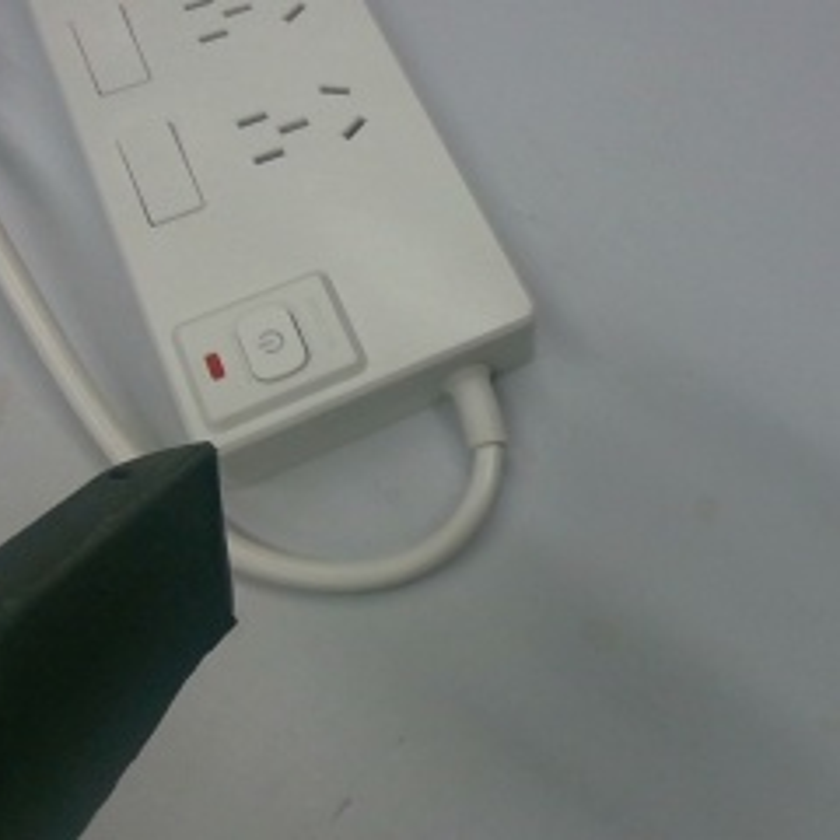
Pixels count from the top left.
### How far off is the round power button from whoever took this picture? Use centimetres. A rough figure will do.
17 cm or so.

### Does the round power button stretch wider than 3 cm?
No.

